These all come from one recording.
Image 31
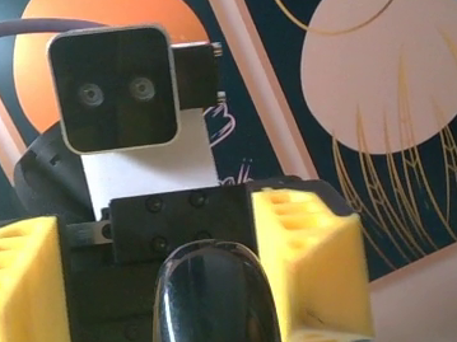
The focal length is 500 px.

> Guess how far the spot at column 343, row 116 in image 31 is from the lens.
approx. 72.6 centimeters
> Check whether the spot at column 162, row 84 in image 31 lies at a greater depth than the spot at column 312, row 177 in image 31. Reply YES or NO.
NO
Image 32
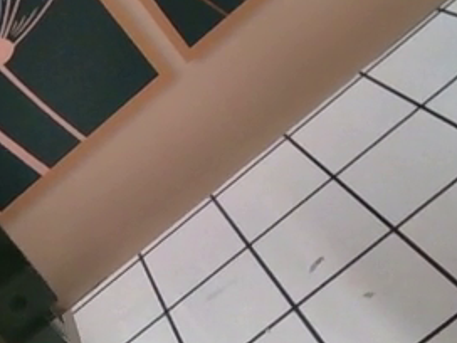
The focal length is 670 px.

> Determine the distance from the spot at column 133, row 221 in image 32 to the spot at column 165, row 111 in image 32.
approx. 13.3 centimeters
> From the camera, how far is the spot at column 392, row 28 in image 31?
approx. 72.2 centimeters
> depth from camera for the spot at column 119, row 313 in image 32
approx. 66.1 centimeters
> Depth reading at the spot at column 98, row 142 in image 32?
approx. 72.4 centimeters
